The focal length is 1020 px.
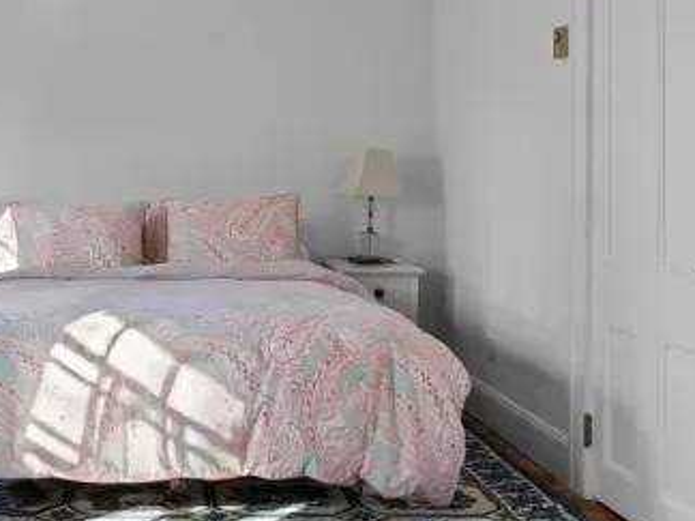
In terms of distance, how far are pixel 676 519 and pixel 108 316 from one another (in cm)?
187

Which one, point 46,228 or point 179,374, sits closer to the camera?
point 179,374

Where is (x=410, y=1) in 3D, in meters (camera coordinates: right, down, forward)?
(0.33, -1.42, 5.64)

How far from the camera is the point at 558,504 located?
3737 mm

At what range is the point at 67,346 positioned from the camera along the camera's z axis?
3270 mm

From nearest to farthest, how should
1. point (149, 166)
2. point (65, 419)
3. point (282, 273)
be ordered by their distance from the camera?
1. point (65, 419)
2. point (282, 273)
3. point (149, 166)

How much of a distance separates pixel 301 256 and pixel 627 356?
1.95 metres

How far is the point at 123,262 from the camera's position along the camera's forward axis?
4.81 meters

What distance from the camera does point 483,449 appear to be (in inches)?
176

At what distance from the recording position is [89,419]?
3232 mm

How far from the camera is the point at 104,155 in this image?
212 inches

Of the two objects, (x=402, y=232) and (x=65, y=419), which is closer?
(x=65, y=419)

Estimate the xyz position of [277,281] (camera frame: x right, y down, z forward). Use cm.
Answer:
(-31, 9, 444)

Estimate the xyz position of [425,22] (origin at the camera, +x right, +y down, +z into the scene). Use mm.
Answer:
(414, -1302, 5667)

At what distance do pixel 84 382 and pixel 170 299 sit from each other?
0.64m

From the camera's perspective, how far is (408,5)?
5.64m

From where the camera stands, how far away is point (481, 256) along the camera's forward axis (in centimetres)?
508

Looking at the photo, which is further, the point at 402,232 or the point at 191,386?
the point at 402,232

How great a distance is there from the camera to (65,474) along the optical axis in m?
3.23

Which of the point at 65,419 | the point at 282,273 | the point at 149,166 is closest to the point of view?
the point at 65,419

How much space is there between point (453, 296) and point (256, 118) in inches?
55.6

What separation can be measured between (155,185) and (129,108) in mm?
443

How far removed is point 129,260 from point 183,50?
1298 mm
